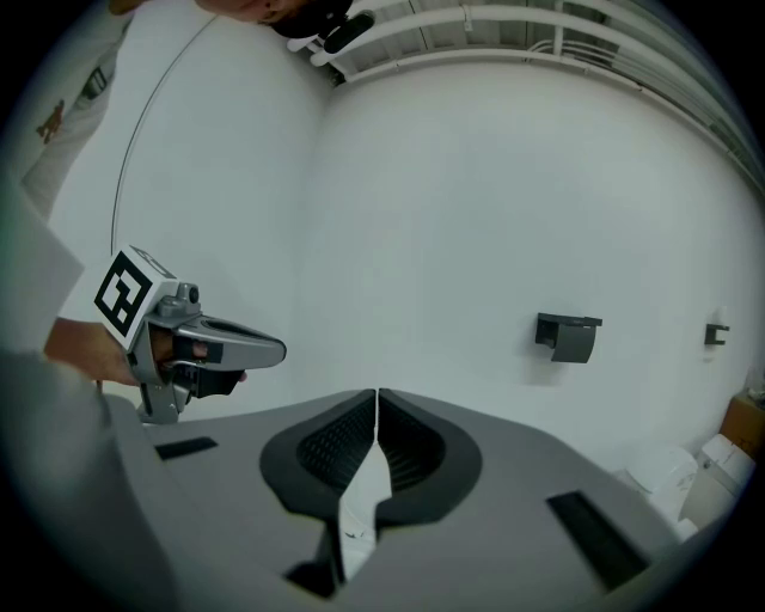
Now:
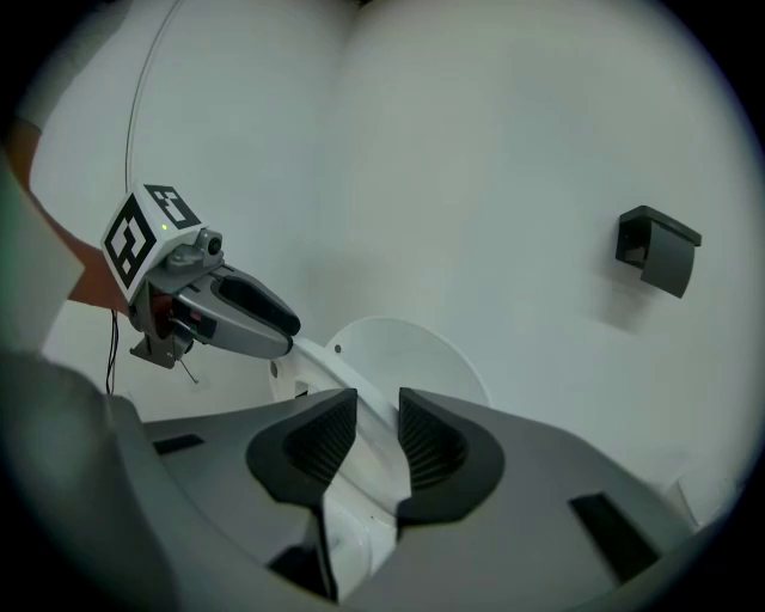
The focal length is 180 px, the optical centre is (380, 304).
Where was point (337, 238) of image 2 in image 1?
[317, 329]
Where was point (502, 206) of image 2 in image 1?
[452, 316]
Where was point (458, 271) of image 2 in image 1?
[422, 363]
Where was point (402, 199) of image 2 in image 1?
[375, 305]
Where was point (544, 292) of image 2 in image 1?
[484, 373]
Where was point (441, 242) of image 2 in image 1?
[408, 341]
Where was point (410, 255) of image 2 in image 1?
[384, 350]
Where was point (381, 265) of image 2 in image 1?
[360, 357]
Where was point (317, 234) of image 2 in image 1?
[295, 321]
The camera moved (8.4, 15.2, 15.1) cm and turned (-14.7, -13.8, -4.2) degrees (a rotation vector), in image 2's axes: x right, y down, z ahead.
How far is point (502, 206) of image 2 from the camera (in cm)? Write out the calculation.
In image 1: (452, 316)
Lens distortion: too large to triangulate
Depth by eye: about 34.0 cm
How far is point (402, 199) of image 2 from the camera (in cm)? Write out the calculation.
In image 1: (375, 305)
Lens distortion: too large to triangulate
Depth by eye: about 49.3 cm
